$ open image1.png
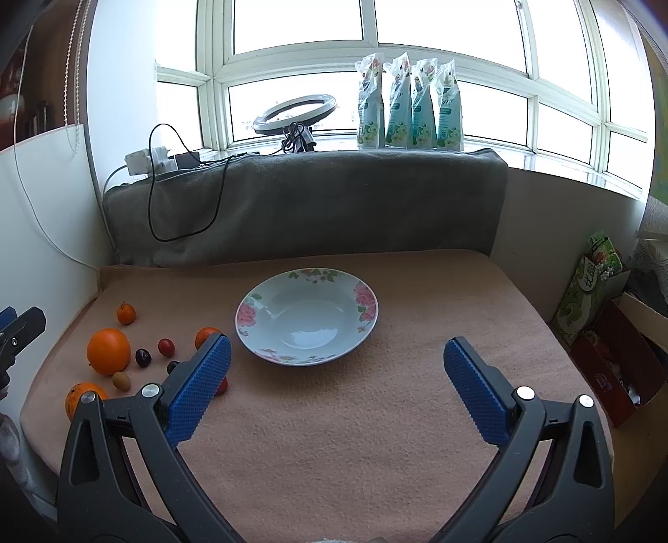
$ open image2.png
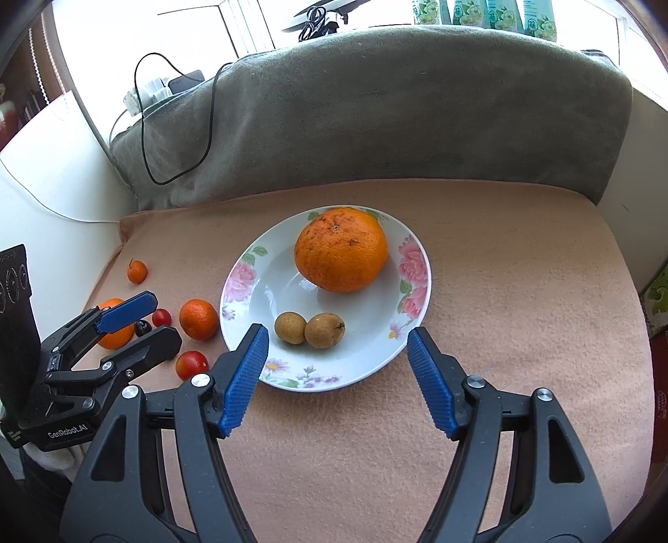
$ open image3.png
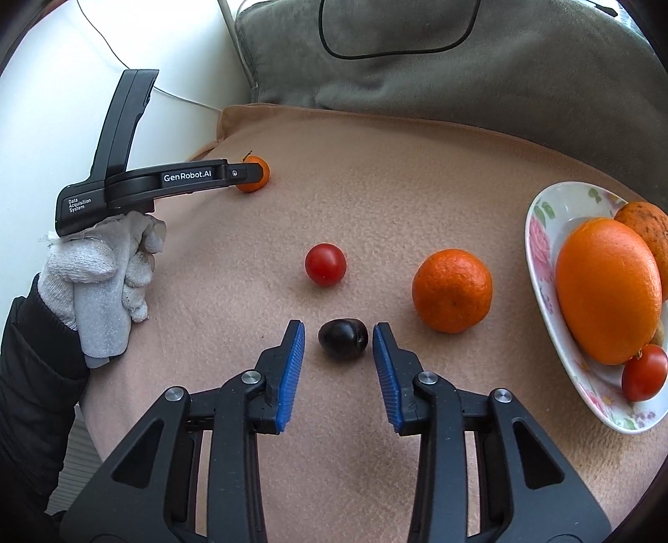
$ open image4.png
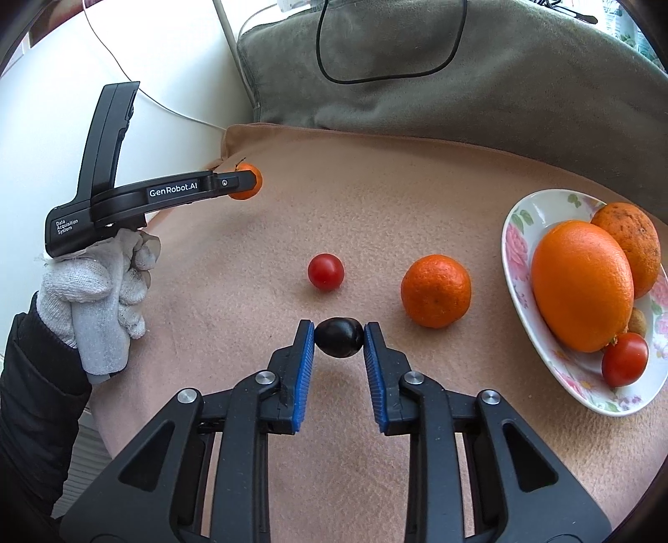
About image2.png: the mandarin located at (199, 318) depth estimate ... 8.4 inches
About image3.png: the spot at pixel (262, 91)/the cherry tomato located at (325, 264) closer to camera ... the cherry tomato located at (325, 264)
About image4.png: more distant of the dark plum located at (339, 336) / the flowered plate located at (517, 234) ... the flowered plate
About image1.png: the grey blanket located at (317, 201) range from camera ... 15.5 inches
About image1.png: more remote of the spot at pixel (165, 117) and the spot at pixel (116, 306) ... the spot at pixel (165, 117)
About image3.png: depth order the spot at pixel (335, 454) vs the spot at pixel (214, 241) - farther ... the spot at pixel (214, 241)
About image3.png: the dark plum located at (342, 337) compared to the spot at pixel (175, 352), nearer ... the dark plum located at (342, 337)
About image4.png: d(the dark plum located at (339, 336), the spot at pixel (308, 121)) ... 13.2 inches
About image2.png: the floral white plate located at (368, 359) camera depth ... 6.2 inches
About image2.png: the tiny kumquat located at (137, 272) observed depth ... 12.4 inches
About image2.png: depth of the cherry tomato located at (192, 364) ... 7.4 inches
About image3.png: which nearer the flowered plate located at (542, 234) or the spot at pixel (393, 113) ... the flowered plate located at (542, 234)
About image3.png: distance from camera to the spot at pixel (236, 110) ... 12.6 inches
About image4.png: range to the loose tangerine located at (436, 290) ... 4.8 inches
